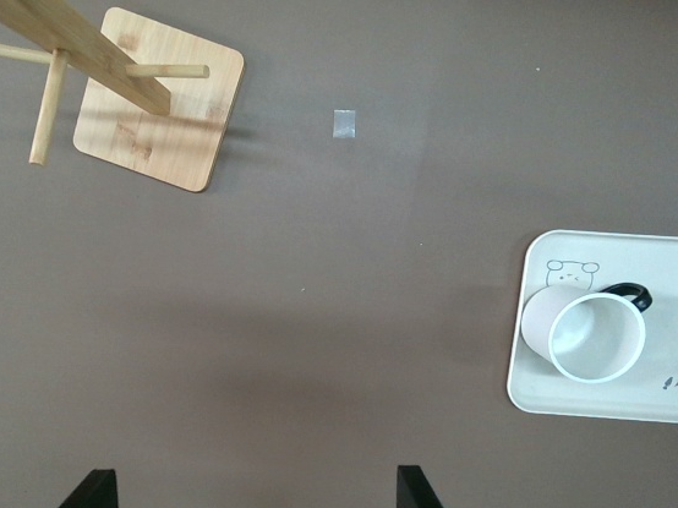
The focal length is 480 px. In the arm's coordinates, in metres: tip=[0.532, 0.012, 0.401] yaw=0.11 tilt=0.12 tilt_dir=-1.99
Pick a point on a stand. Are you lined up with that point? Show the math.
Stand: pixel (158, 104)
Going straight down, the gripper lands at: (302, 286)
Error right in the picture: about -0.144 m
Error up in the picture: about 0.201 m
Picture right, in the arm's axes = (cos(yaw), sin(yaw)) = (cos(0.11), sin(0.11)) = (0.994, 0.110)
Picture up, in the arm's axes = (-sin(yaw), cos(yaw)) = (-0.110, 0.994)
Move = error right * picture right + error up * picture up = -0.144 * (0.994, 0.110) + 0.201 * (-0.110, 0.994) = (-0.165, 0.184) m
New position = tip + move = (0.532, 0.012) + (-0.165, 0.184) = (0.367, 0.196) m
Distance to move = sqrt((-0.165)^2 + 0.184^2) = 0.247 m
Lined up (within 0.02 m)? 0.247 >= 0.02, so no
